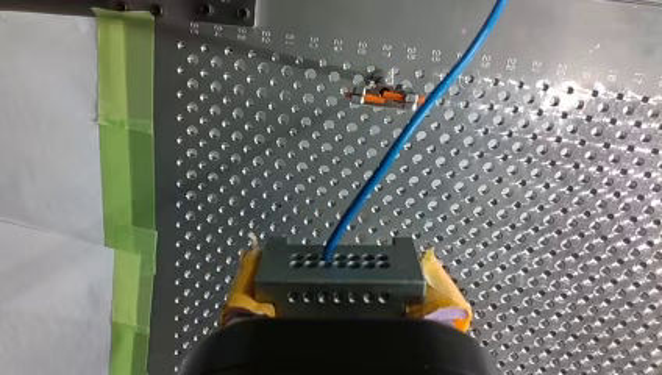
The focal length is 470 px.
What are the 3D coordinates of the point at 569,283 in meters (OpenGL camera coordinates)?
(0.215, -0.075, -0.430)

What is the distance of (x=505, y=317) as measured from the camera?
445mm

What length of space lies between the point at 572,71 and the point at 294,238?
10.73 inches

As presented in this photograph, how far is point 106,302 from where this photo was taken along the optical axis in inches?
18.76

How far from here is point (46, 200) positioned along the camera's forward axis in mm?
449

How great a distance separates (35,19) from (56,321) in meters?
0.297

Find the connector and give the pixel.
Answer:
[339,271]

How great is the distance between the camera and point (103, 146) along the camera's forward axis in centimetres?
42.7

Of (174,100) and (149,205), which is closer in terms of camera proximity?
(174,100)

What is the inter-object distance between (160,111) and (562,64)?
338 mm

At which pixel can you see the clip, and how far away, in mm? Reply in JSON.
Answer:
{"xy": [383, 97], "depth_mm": 239}

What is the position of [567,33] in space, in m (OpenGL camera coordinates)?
(0.183, 0.130, -0.369)

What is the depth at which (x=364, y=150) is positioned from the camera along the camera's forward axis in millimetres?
408

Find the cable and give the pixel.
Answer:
(391,157)

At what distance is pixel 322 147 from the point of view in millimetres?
410

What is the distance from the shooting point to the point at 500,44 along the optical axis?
0.375 metres

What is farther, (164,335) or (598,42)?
(164,335)

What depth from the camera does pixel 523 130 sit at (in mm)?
393

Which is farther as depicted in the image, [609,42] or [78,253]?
[78,253]

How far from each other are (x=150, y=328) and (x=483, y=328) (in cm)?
33.0
